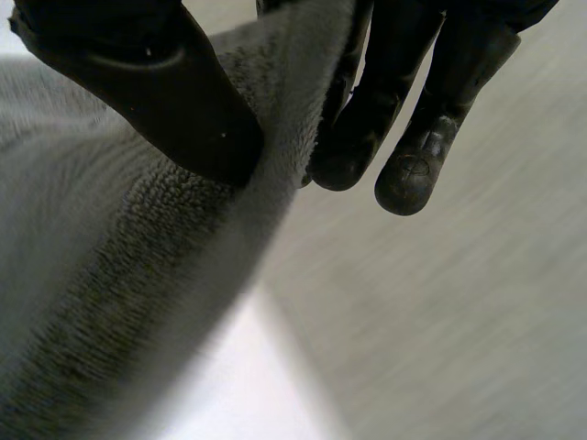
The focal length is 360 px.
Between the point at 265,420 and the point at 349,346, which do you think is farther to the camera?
the point at 349,346

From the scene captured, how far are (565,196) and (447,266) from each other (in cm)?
18.5

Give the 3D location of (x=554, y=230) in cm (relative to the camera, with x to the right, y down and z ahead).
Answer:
(37.1, 1.9, 50.2)

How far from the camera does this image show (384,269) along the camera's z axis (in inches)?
22.88

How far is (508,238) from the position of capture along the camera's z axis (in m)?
0.522

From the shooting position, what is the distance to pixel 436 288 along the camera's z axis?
553mm

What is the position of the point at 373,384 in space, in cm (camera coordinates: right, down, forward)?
(13.5, 27.1, 58.0)

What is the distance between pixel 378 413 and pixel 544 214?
394mm

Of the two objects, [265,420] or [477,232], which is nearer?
[265,420]

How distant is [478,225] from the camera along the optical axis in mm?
537

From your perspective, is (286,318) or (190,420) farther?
(286,318)

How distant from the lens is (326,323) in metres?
0.611

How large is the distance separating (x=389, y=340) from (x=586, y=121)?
0.422 m

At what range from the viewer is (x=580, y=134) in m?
0.497

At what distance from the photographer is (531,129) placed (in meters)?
0.517

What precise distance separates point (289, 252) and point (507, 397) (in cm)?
39.1

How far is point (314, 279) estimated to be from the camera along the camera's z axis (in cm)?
62.1

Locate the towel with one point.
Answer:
[111, 276]
